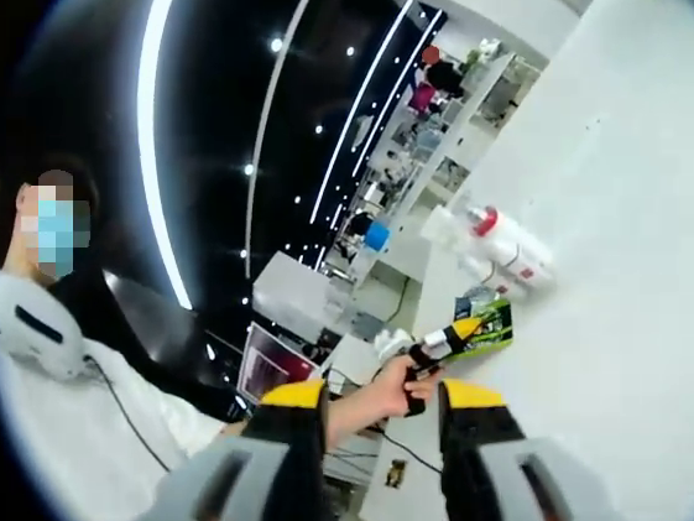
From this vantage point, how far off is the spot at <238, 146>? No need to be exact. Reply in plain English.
The scene depth at the spot at <238, 146> is 9 feet.
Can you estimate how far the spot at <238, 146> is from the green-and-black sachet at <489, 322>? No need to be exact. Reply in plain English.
From the green-and-black sachet at <489, 322> to the spot at <238, 146> it is 10 feet.
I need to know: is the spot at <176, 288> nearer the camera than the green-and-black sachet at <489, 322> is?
nope
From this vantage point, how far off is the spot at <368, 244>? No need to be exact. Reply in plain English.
The z-distance from the camera to the spot at <368, 244> is 11 feet.
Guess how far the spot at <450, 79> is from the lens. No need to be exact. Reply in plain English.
The picture puts the spot at <450, 79> at a depth of 10 feet.
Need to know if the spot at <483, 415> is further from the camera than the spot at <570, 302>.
nope
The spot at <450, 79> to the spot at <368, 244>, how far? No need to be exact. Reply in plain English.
The straight-line distance between the spot at <450, 79> and the spot at <368, 244> is 10 feet.
